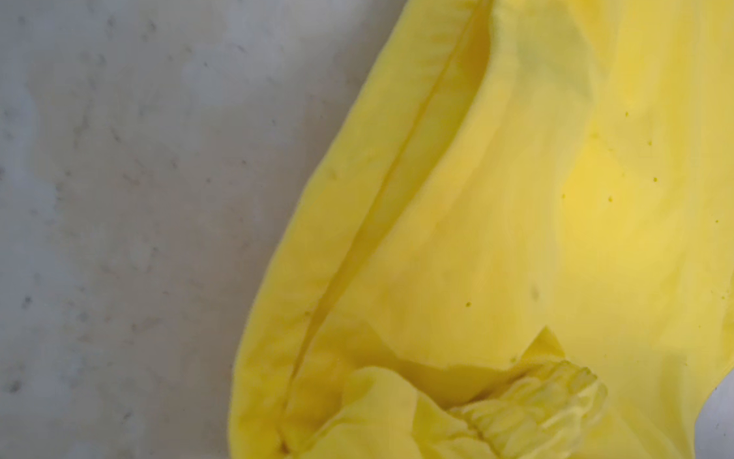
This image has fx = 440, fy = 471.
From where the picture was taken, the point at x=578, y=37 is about 0.136 m away.
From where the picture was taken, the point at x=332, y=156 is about 0.109 m away.
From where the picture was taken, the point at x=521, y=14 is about 0.125 m away.
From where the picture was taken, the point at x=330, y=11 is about 0.114 m away.
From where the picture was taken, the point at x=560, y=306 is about 0.157 m away.
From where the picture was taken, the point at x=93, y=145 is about 0.089 m away.
